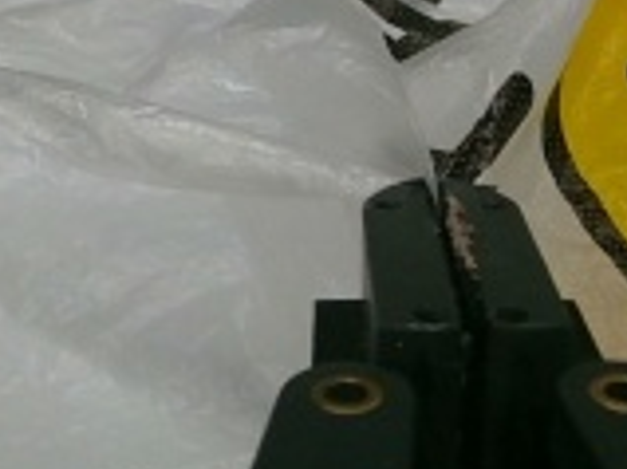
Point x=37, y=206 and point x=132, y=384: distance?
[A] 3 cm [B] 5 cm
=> B
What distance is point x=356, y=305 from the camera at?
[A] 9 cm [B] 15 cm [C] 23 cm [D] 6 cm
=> A
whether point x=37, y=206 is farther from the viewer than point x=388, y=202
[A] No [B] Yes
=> B
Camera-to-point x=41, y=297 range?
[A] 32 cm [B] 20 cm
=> B
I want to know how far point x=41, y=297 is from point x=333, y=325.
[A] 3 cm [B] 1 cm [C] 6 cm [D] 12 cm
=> D
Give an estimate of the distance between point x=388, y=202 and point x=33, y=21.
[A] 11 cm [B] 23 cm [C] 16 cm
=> C
